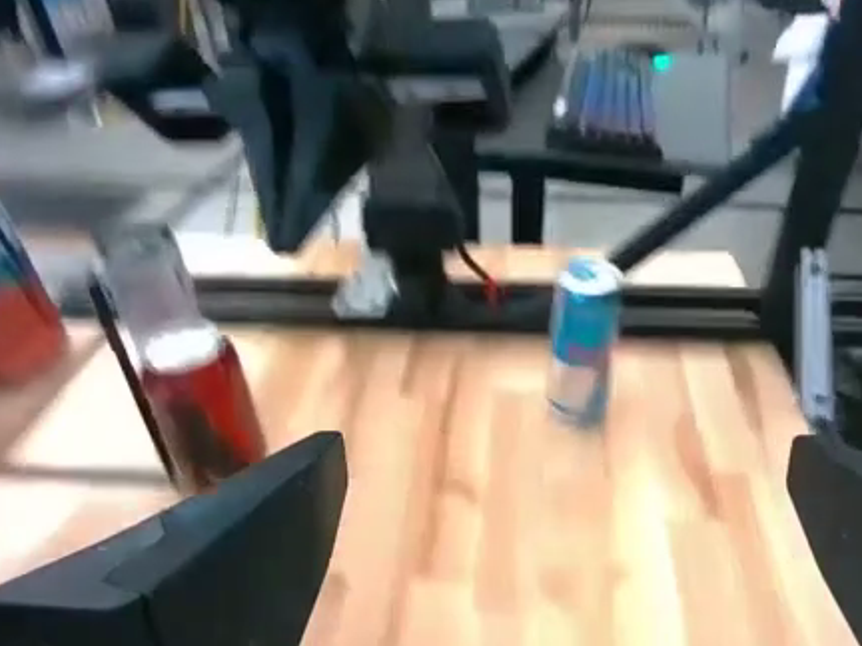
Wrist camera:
Turn the picture a full 360 degrees. Is the silver-and-blue can seen at (581, 322) now to the left or right of the red can seen at (192, 369)?
A. left B. right
B

Nudging the red can seen at (192, 369) sideways with fingers on its right side in the camera's view: away from the gripper or toward the gripper?
A. toward the gripper B. away from the gripper
B

